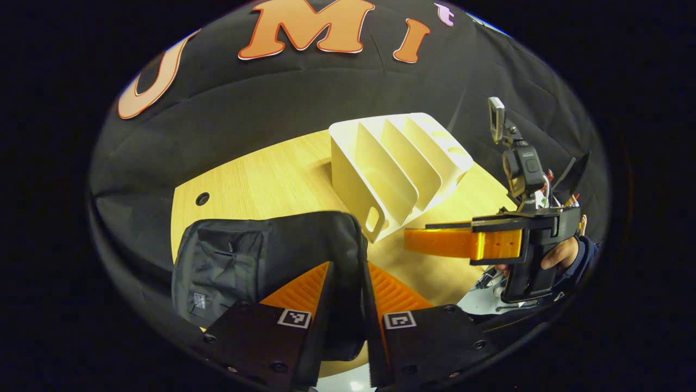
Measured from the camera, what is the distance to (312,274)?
0.382 ft

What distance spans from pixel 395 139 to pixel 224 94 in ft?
1.635

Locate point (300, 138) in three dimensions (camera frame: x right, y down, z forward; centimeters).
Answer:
(-17.5, -27.3, 62.0)

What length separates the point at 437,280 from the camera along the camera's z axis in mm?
319

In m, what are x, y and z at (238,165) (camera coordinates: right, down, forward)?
(-0.375, -0.138, 0.515)

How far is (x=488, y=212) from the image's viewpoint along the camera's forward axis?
1.472ft

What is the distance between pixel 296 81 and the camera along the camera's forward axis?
0.395 m

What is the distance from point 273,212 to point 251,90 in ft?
1.320

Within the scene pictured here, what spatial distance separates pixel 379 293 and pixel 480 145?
3.812ft

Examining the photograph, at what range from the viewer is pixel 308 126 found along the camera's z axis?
0.590 m

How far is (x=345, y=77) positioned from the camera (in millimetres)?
454

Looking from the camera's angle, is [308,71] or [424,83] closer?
[308,71]

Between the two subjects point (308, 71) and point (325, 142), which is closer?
point (308, 71)

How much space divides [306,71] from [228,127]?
0.306m

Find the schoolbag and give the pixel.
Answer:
(261, 261)

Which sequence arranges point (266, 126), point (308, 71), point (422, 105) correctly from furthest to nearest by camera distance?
point (422, 105)
point (266, 126)
point (308, 71)

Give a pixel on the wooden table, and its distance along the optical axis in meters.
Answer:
[272,174], 0.495 meters

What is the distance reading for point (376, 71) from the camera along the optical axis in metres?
0.474

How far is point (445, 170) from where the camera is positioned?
40.7 cm
